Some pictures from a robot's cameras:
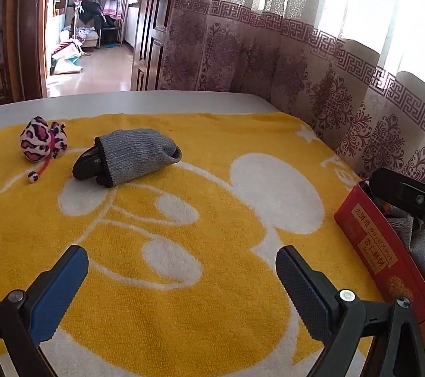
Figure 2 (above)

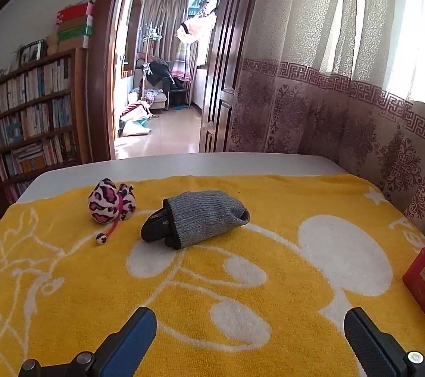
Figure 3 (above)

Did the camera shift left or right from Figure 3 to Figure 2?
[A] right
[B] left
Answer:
A
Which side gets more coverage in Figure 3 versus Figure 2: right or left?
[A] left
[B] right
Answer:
A
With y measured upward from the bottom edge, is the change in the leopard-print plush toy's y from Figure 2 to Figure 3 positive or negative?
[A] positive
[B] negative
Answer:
B
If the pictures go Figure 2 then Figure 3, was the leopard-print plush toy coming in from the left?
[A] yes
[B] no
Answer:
A
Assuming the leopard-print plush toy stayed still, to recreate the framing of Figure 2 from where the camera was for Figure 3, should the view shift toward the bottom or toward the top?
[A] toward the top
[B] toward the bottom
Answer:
B
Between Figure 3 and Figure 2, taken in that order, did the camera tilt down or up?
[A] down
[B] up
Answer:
A
